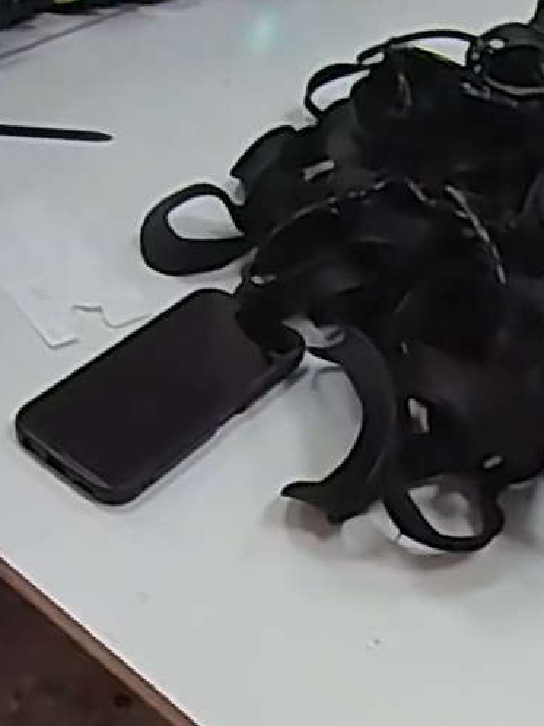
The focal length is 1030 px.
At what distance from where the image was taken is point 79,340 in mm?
582

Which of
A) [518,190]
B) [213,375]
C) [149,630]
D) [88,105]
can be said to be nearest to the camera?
[149,630]

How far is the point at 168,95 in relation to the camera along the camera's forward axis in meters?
0.82

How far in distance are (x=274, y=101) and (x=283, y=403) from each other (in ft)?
1.21

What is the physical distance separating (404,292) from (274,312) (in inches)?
2.88

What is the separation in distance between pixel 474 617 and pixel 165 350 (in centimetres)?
21.2

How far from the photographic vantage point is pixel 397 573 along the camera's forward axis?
496mm

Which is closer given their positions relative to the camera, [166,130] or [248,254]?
[248,254]

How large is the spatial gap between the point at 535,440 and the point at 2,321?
0.29m

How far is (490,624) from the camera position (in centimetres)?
48.6

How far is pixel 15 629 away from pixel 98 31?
29.25 inches

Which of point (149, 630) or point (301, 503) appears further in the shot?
point (301, 503)

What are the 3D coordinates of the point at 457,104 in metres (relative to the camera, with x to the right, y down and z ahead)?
(0.117, -0.167, 0.687)

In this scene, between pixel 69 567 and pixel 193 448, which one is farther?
pixel 193 448

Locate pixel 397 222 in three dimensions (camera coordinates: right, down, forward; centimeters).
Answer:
(7.1, -8.2, 61.6)

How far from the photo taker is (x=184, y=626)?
46.3 centimetres

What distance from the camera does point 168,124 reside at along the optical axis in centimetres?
78.5

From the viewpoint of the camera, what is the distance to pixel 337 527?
507 millimetres

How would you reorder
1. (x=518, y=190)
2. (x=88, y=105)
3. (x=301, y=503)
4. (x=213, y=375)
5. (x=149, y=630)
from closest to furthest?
(x=149, y=630), (x=301, y=503), (x=213, y=375), (x=518, y=190), (x=88, y=105)

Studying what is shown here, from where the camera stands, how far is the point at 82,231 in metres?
0.66

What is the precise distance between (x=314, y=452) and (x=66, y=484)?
0.436ft

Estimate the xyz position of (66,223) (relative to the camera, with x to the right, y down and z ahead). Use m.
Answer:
(-0.135, -0.091, 0.664)

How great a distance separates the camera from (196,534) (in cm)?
49.5
